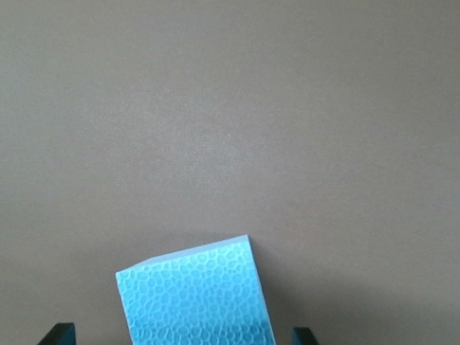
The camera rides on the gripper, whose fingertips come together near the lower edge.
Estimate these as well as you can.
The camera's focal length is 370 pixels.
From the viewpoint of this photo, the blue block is 6 inches away.
